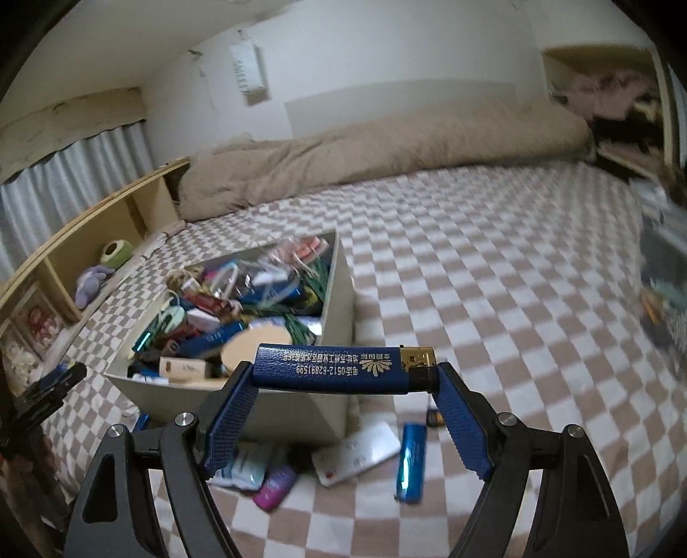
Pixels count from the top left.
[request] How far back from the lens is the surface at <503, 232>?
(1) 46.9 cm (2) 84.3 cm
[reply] (1) 46.9 cm
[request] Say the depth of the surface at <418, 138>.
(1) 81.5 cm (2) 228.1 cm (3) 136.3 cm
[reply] (1) 81.5 cm
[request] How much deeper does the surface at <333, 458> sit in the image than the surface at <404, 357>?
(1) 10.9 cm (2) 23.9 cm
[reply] (1) 10.9 cm
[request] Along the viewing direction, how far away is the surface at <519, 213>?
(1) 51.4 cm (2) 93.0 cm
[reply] (1) 51.4 cm
